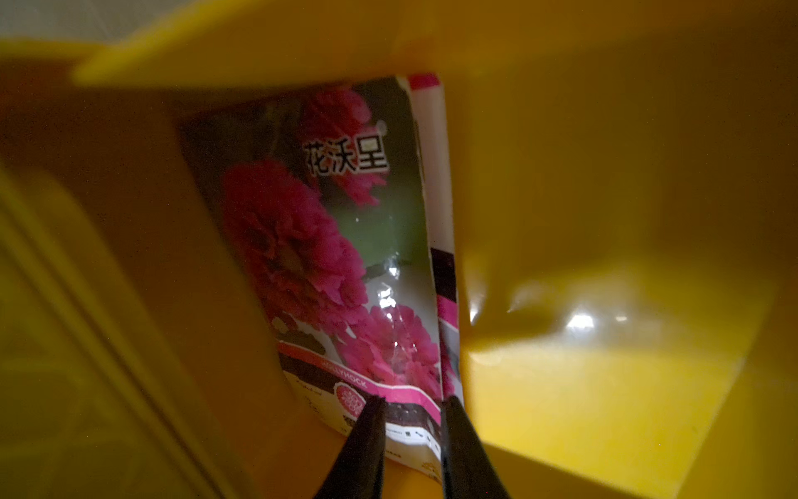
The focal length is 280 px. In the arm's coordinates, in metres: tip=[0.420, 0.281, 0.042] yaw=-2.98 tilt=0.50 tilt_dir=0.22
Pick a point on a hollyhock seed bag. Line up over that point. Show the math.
Hollyhock seed bag: at (328, 241)
Going straight down, the gripper lands at: (428, 366)
Gap right in the picture ≈ -0.041 m
Gap up in the picture ≈ 0.043 m
Picture right, in the arm's axes = (cos(yaw), sin(yaw)) = (cos(-2.98), sin(-2.98)) = (-0.987, -0.161)
Picture up, in the arm's axes = (-sin(yaw), cos(yaw)) = (0.161, -0.987)
Move = gap right × picture right + gap up × picture up = -0.041 × (-0.987, -0.161) + 0.043 × (0.161, -0.987) = (0.047, -0.036) m
New position = tip + move = (0.420, 0.281) + (0.047, -0.036) = (0.467, 0.245) m
Distance to move = √(0.047² + (-0.036)²) = 0.059 m
Lined up already (within 0.02 m)? 0.059 ≥ 0.02, so no
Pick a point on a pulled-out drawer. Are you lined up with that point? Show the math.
Pulled-out drawer: at (604, 388)
Going straight down, the gripper lands at: (428, 366)
Gap right in the picture ≈ 0.056 m
Gap up in the picture ≈ 0.008 m (as if seen from straight overhead; perspective puts the point's pixel below the landing spot)
Picture right, in the arm's axes = (cos(yaw), sin(yaw)) = (cos(-2.98), sin(-2.98)) = (-0.987, -0.161)
Picture up, in the arm's axes = (-sin(yaw), cos(yaw)) = (0.161, -0.987)
Move = gap right × picture right + gap up × picture up = 0.056 × (-0.987, -0.161) + 0.008 × (0.161, -0.987) = (-0.054, -0.017) m
New position = tip + move = (0.420, 0.281) + (-0.054, -0.017) = (0.366, 0.264) m
Distance to move = √((-0.054)² + (-0.017)²) = 0.057 m
Lined up (within 0.02 m)? 0.057 ≥ 0.02, so no
